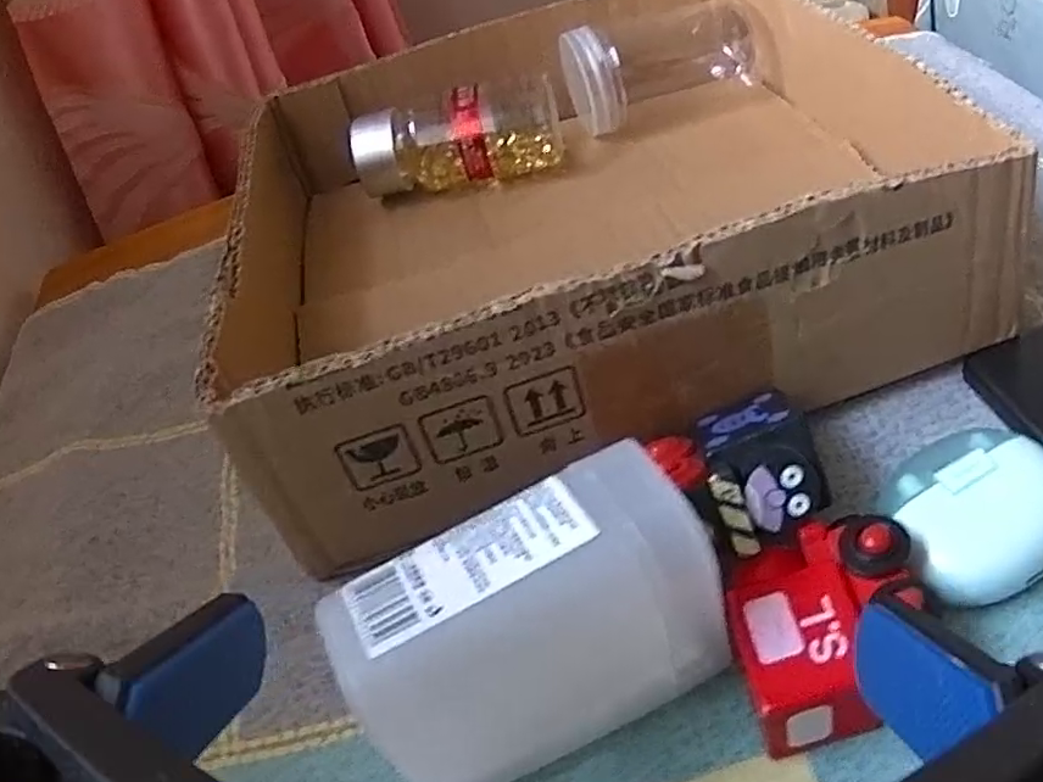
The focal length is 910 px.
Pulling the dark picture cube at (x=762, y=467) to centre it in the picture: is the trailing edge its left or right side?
right
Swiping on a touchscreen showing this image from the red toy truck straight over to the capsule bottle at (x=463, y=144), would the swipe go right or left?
left
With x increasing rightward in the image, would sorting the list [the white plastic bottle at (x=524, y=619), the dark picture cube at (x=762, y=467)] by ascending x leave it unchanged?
yes
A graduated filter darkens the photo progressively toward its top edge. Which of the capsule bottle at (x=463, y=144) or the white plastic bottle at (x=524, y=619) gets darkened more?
the capsule bottle
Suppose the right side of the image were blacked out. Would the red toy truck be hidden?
yes
